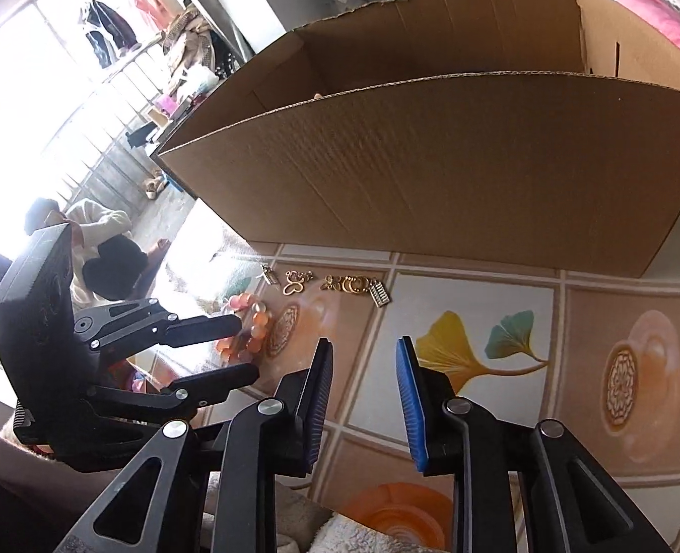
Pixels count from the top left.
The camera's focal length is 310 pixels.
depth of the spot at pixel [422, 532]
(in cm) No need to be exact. 9 cm
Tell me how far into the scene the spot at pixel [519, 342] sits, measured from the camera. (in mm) 114 mm
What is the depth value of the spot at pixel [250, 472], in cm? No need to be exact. 5 cm
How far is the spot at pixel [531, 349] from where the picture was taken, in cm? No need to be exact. 11 cm
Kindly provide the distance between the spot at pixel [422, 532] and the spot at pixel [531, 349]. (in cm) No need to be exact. 9 cm
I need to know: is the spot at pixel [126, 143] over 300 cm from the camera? no
